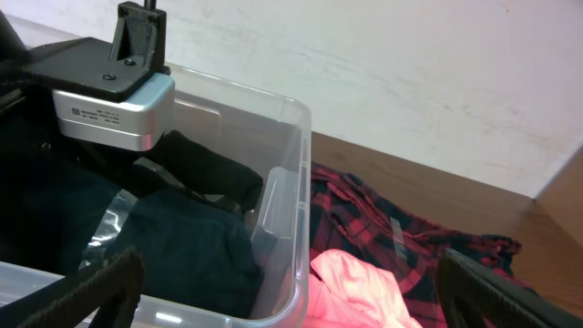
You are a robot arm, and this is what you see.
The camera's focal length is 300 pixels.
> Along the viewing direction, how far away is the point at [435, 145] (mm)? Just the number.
611
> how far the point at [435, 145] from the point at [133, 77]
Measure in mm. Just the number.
601
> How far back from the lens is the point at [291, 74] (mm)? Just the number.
572
